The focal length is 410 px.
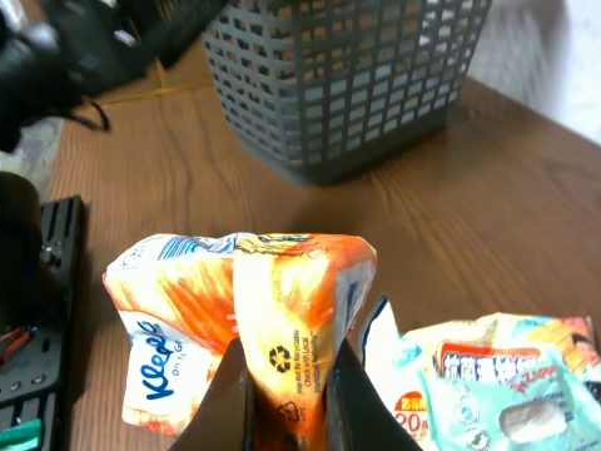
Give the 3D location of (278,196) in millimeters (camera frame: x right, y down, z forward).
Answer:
(-31, -41, 559)

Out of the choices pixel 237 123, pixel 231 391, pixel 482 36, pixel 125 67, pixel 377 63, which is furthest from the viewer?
pixel 482 36

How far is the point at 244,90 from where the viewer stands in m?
0.525

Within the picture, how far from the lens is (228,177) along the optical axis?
597 mm

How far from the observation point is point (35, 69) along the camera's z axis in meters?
0.247

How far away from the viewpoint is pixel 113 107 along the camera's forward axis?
2.677ft

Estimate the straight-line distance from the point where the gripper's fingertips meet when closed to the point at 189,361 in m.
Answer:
0.034

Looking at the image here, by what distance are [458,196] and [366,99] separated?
174 millimetres

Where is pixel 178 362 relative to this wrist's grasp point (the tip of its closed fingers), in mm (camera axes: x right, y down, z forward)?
(-30, 6, 22)

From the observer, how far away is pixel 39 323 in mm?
371

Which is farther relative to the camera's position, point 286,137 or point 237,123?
point 237,123

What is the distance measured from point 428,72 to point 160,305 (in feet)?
1.804

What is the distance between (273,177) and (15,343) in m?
0.370

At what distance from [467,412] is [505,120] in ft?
1.823

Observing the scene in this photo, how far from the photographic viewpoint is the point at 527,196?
20.93 inches

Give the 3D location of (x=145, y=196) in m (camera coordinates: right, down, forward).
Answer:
(-0.224, -0.043, 0.575)

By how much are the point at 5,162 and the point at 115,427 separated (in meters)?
0.756

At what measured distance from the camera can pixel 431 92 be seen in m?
0.591

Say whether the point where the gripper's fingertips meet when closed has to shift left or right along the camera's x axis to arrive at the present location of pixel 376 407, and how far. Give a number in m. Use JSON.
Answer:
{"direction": "right", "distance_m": 0.017}

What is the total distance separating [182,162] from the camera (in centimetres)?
63.8

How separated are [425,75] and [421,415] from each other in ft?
1.440

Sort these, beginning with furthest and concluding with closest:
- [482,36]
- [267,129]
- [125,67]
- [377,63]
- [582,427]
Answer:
[482,36] → [267,129] → [377,63] → [582,427] → [125,67]

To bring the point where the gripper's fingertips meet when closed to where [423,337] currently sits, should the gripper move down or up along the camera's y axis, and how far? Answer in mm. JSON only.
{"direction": "down", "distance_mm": 51}

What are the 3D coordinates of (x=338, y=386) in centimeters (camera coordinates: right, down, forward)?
(0.6, 2.7, 6.7)

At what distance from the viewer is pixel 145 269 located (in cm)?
10.4

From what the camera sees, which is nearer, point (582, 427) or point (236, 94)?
point (582, 427)

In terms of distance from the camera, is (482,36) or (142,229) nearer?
(142,229)
